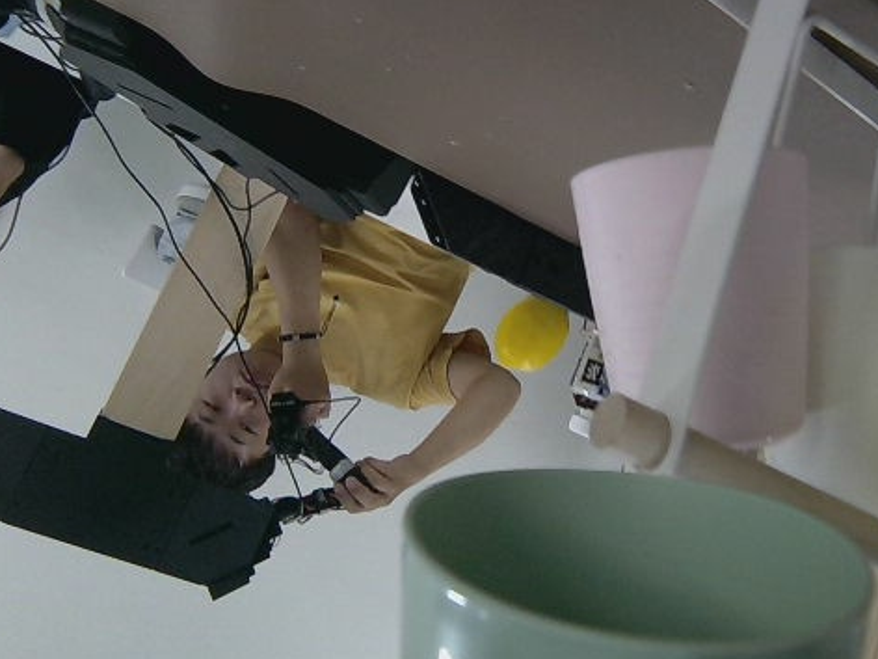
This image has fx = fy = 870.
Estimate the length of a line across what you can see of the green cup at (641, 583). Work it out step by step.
Physical span ≈ 7.5 cm
Opposite edges: (404, 583), (871, 583)
Span in pixels = 871 - 404 = 467 px
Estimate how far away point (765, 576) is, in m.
0.161
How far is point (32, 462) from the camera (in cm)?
104.4
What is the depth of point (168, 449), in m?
1.108
